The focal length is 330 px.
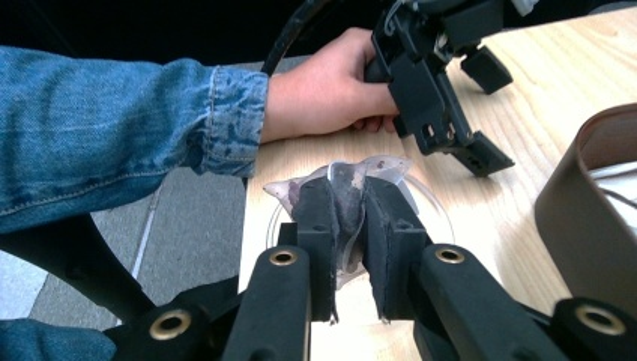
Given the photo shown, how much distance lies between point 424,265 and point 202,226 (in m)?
1.14

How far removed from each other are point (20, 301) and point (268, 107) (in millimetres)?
1303

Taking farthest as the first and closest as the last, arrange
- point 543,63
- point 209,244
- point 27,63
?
1. point 209,244
2. point 543,63
3. point 27,63

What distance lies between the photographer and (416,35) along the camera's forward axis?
196 mm

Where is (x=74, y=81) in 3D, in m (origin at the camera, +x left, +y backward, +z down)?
(0.163, -0.217, -0.067)

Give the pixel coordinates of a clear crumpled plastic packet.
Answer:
[347,179]

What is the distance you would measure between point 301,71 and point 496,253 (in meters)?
0.18

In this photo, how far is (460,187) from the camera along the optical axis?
23.6 centimetres

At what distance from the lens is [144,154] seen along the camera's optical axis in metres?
0.23

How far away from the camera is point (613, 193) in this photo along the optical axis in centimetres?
17.8

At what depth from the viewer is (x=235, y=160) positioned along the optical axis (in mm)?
251

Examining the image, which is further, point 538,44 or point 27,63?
point 538,44

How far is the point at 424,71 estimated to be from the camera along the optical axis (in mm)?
193

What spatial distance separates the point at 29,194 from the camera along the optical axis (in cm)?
21.4

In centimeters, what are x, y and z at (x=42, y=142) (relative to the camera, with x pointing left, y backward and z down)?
(17.5, -20.7, -2.5)

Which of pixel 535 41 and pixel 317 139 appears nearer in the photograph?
pixel 317 139

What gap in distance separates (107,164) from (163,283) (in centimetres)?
92.1

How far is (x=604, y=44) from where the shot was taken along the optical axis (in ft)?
0.99
